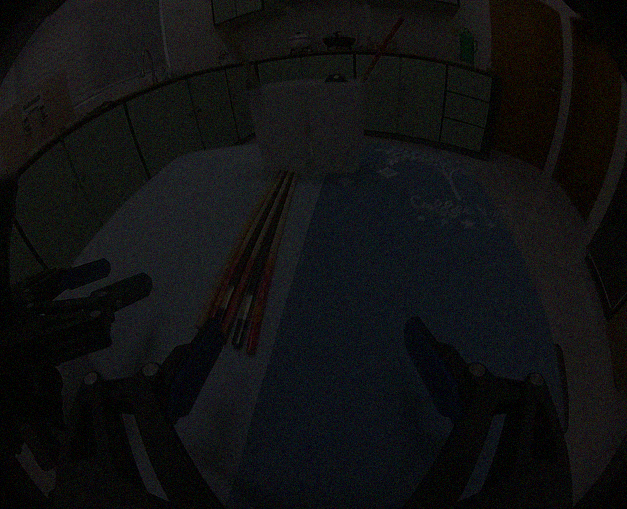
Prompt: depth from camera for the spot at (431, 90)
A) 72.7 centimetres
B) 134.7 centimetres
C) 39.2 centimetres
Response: B)

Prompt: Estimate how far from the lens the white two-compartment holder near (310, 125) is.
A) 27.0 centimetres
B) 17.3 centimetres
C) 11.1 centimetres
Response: A)

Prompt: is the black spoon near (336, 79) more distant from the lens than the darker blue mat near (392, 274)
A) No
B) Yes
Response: B)

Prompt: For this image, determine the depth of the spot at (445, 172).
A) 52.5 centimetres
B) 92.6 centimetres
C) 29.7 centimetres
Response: C)

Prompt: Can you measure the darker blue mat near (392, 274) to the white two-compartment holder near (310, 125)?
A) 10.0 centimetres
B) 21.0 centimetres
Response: B)

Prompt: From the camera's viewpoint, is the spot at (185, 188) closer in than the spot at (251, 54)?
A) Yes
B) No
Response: A)

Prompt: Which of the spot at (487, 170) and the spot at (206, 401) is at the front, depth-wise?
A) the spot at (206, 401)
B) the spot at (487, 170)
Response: A)

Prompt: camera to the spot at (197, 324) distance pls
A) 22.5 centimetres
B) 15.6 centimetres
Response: B)

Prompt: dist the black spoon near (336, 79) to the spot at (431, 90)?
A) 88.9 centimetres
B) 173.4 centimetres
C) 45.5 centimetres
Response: B)

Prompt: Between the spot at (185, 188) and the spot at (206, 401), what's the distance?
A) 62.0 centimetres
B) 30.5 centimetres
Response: B)

